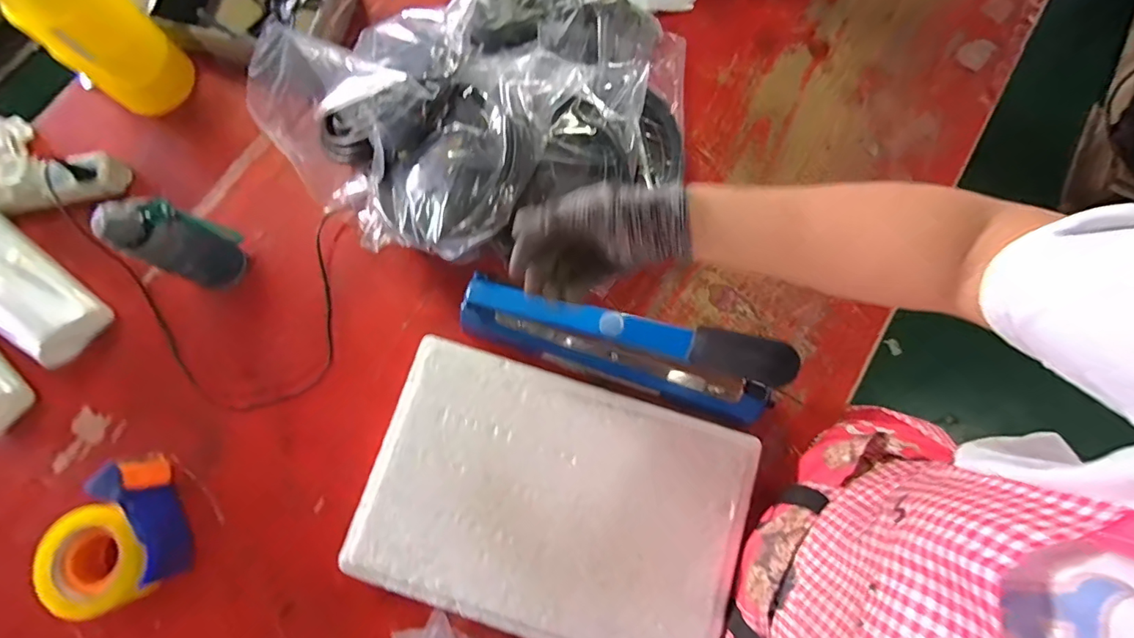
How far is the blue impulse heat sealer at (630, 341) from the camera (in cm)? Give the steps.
Endpoints: (462, 300), (790, 382)
Real size ≈ 38.1 cm
Apparent size = √((790 - 462)² + (382 - 300)²) = 338 px
Focal length ≈ 490 px
Distance = focal length · real size / apparent size = 490 · 38.1 / 338 = 55.2 cm
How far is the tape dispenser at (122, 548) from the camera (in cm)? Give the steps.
Endpoints: (32, 582), (186, 514)
Real size ≈ 20.3 cm
Apparent size = √((186 - 32)² + (582 - 514)²) = 168 px
Distance = focal length · real size / apparent size = 490 · 20.3 / 168 = 59.2 cm
